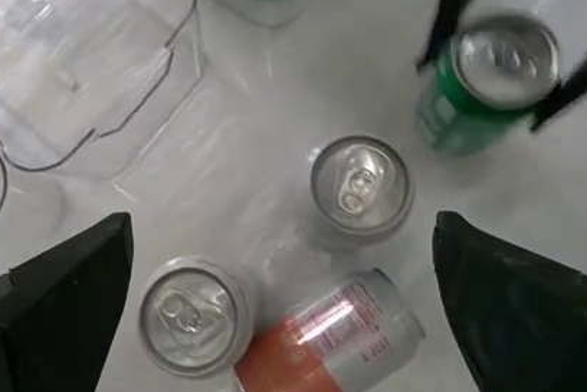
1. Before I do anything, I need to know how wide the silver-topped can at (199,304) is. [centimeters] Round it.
~6 cm
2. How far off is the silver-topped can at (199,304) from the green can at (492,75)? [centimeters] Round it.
~20 cm
